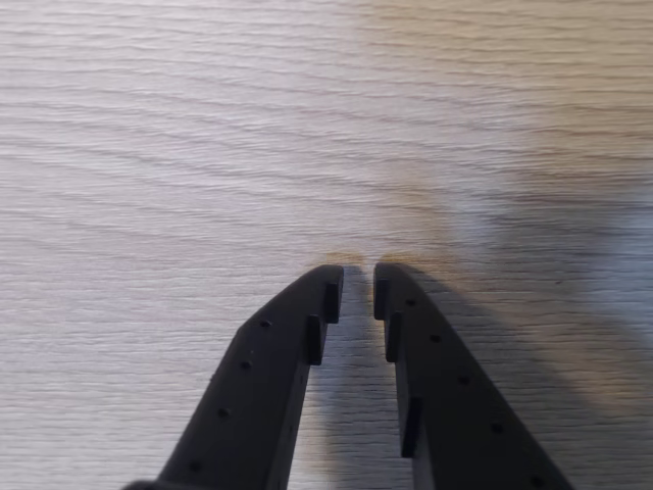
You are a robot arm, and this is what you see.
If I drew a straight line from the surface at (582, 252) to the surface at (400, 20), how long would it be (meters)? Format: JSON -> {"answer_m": 0.080}
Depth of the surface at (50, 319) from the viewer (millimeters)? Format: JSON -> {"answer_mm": 133}
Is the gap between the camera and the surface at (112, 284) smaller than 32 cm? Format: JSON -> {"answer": true}
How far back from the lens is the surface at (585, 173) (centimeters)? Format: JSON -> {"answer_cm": 11.1}
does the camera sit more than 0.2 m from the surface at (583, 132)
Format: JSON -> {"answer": false}
